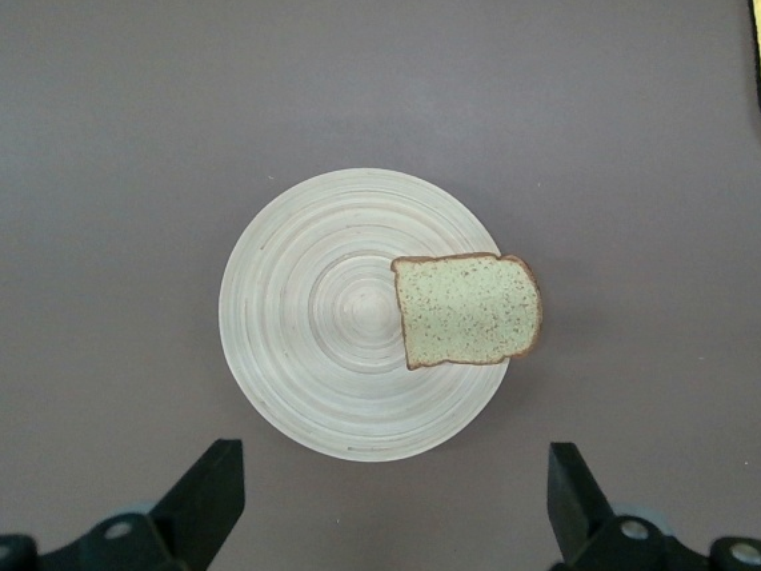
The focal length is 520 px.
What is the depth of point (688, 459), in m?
0.561
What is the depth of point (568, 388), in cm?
55.9
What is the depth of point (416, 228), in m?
0.526
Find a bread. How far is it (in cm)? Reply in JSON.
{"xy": [469, 307], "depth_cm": 50.3}
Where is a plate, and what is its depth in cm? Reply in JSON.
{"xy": [309, 314], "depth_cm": 54.8}
